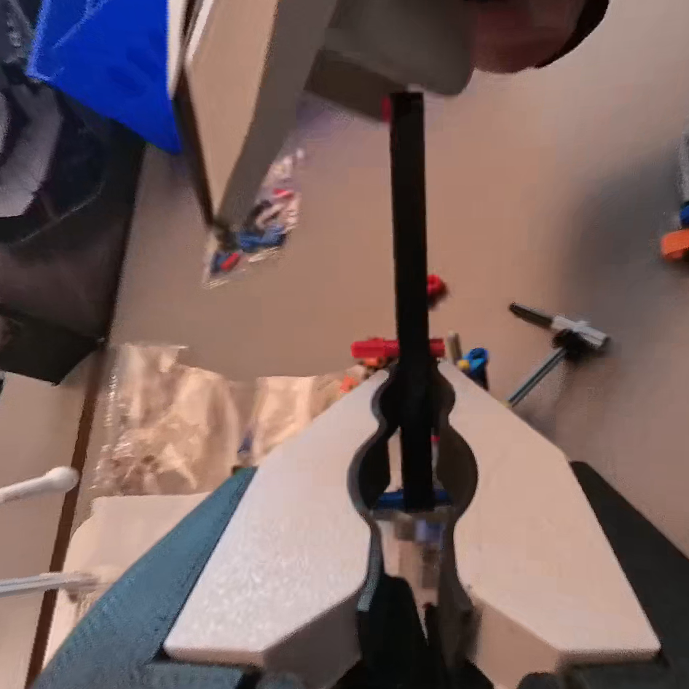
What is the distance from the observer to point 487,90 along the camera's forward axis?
0.284 m

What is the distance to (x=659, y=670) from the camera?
0.166 ft

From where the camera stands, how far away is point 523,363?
0.699 feet

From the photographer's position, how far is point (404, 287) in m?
0.131

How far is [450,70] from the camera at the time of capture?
0.124m

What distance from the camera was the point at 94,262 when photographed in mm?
461

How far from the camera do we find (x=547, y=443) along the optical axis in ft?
0.304

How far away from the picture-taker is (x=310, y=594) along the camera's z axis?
6.7 cm

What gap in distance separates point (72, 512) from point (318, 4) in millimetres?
406

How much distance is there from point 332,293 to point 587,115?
0.520 feet

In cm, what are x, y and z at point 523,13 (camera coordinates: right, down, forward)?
(5.1, -8.9, 14.5)

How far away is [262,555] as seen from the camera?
75mm

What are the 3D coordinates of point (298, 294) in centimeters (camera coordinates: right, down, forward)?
(-2.5, -2.8, 32.1)

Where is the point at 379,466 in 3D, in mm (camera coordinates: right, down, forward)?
(8, 27, 103)
